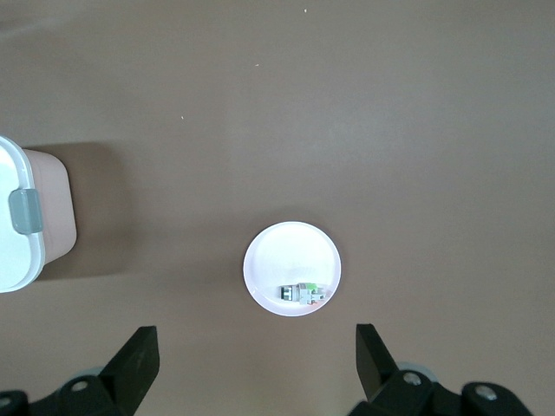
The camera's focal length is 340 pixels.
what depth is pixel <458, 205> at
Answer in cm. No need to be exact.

63 centimeters.

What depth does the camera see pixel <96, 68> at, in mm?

609 millimeters.

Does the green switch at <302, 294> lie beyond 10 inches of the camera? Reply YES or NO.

YES.

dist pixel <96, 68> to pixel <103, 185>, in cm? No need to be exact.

21 centimeters.

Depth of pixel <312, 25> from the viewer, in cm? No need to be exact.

60 centimeters.

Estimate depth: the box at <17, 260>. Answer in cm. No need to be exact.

49 centimeters.

